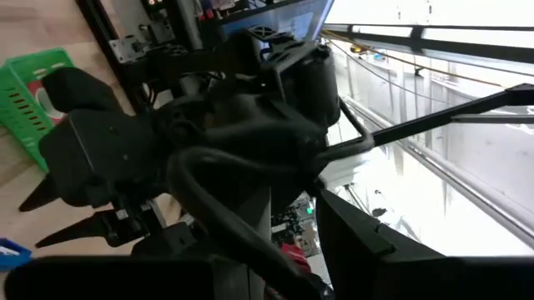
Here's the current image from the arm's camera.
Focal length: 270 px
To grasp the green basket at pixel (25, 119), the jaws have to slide left.
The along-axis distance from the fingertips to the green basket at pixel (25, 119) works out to 0.233m.
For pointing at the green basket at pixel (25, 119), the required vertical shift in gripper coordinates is down.
